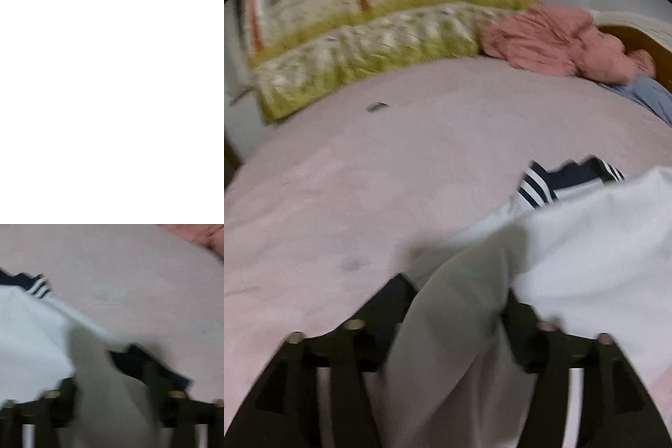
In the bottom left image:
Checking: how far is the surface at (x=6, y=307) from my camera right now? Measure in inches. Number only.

8.0

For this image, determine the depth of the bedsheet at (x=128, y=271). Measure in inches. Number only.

11.7

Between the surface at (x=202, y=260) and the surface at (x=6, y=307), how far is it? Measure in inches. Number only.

24.2

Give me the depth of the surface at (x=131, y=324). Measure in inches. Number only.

8.8

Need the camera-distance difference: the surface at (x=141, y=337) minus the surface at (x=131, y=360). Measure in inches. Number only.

1.2

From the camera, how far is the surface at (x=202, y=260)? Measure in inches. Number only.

17.4

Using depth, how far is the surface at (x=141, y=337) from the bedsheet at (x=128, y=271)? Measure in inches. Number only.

6.3

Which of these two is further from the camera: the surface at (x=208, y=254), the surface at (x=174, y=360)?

surface at (x=208, y=254)

